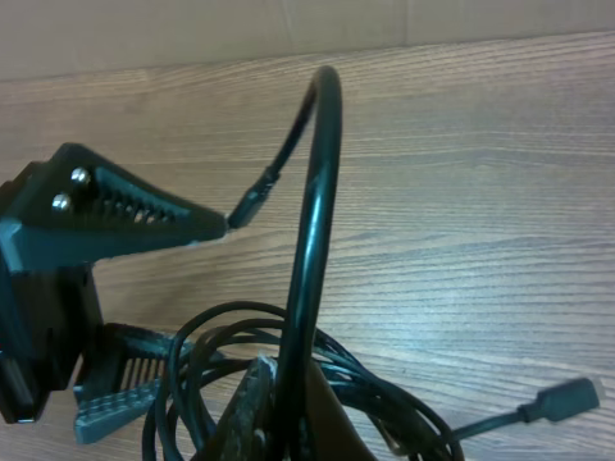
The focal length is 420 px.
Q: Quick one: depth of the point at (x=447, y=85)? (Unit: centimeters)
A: About 50.5 cm
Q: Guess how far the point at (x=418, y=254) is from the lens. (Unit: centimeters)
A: About 44.4 cm
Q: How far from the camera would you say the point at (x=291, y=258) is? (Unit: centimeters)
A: About 47.1 cm
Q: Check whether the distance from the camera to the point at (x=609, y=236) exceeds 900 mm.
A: No
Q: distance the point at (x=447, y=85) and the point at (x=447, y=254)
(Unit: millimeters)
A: About 213 mm
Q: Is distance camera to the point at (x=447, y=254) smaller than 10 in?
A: No
